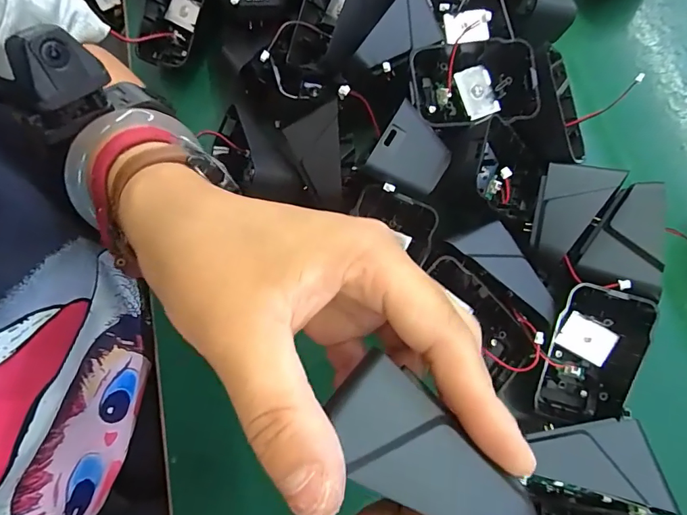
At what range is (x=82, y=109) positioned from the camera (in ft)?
0.670

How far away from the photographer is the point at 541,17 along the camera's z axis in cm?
26.8

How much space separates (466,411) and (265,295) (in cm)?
6.6

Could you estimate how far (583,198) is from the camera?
22.5 cm

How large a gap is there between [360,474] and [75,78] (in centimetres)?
19.1

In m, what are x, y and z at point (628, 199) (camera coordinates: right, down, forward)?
(0.151, -0.031, 0.228)

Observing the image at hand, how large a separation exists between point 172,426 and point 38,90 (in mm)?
180

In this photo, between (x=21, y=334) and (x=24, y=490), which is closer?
(x=21, y=334)

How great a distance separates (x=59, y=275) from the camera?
0.609ft

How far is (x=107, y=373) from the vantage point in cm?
23.0

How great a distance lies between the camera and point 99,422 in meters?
0.232

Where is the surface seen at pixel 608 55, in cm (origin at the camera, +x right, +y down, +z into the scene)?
(20.5, -15.6, 33.2)

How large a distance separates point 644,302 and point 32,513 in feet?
0.982

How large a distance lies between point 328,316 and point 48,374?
4.92 inches

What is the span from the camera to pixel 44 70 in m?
0.174

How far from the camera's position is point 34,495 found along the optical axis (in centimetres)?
19.4

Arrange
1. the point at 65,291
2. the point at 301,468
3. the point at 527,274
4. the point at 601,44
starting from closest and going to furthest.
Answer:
the point at 301,468
the point at 65,291
the point at 527,274
the point at 601,44

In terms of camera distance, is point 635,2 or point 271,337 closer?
point 271,337

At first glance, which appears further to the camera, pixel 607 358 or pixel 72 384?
pixel 607 358

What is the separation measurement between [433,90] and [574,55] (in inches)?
5.78

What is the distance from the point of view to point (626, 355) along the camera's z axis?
0.219 metres

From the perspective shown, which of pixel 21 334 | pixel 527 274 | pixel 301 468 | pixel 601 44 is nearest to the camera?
pixel 301 468

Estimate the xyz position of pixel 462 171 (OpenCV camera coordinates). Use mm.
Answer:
(61, -45, 223)
